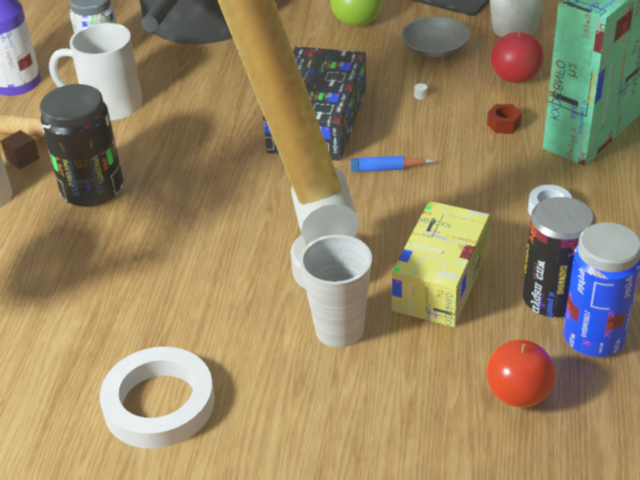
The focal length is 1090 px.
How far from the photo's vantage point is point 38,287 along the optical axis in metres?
1.25

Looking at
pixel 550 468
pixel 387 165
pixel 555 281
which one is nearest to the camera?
pixel 550 468

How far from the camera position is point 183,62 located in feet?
5.22

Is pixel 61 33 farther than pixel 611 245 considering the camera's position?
Yes

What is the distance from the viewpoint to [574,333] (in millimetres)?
1121

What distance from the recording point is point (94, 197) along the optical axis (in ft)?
4.40

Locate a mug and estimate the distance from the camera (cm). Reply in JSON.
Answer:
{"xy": [105, 67], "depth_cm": 143.6}

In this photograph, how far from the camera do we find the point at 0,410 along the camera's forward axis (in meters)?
1.12

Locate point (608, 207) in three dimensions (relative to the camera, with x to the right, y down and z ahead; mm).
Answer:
(345, -39, 1306)

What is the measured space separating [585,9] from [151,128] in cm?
58.9

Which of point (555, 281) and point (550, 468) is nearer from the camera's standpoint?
point (550, 468)

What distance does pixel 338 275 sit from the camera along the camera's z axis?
1.16 m

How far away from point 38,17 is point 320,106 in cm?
57.5

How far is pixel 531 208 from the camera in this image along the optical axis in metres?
1.29

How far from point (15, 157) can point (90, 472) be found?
1.683 feet

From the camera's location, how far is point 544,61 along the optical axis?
5.072 ft

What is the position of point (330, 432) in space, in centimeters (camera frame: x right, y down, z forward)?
(1.0, 19.0, 107.7)

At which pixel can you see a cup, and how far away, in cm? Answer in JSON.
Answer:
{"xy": [341, 298], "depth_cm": 109.9}

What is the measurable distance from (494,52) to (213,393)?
0.66 metres
